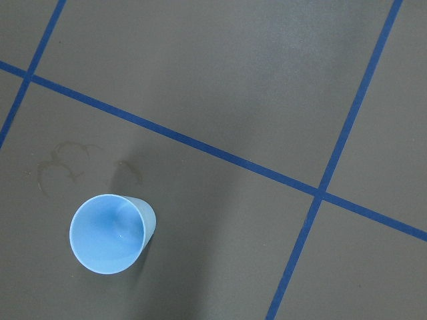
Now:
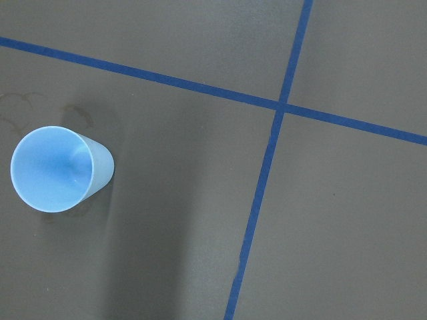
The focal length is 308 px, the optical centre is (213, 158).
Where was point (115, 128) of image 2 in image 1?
[161, 189]
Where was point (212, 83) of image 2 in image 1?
[258, 162]
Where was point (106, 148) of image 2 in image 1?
[150, 206]
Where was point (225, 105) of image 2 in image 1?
[267, 184]
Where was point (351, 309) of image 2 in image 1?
out of view
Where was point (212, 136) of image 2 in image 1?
[250, 211]
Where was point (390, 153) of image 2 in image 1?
[419, 254]
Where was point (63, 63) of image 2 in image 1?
[124, 122]
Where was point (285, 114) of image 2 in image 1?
[322, 201]
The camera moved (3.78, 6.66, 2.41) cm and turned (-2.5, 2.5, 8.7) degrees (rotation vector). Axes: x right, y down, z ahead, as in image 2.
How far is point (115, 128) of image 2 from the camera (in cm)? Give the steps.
In image 1: (161, 189)
Lens distortion: small
Without the rotation = (161, 189) rotated by (2.5, -2.5, -8.7) degrees = (152, 184)
Parallax in y = 184 - 128 = 56 px
Pixels from centre = 184 - 158 = 26 px
Depth = (focal length * move down - pixels from centre * move ahead) / parallax = (308 * 6.66 - 26 * 2.41) / 56 = (2051.28 - 62.66) / 56 = 1988.62 / 56 = 35.5 cm
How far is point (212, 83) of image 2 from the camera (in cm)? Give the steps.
In image 1: (258, 162)
Lens distortion: small
Without the rotation = (258, 162) rotated by (2.5, -2.5, -8.7) degrees = (244, 143)
Parallax in y = 143 - 83 = 60 px
Pixels from centre = 143 - 158 = -15 px
Depth = (focal length * move down - pixels from centre * move ahead) / parallax = (308 * 6.66 - (-15) * 2.41) / 60 = (2051.28 - (-36.15)) / 60 = 2087.43 / 60 = 34.8 cm
